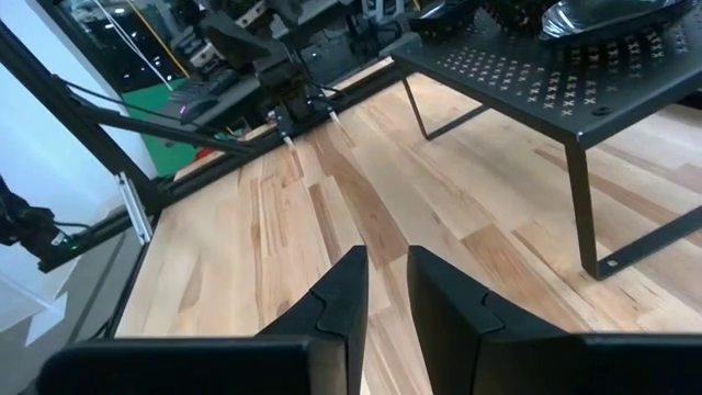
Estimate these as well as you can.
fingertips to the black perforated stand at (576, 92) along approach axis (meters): 0.141
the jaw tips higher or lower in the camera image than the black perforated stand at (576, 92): lower
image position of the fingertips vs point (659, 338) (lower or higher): higher
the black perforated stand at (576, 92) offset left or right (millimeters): right: 130
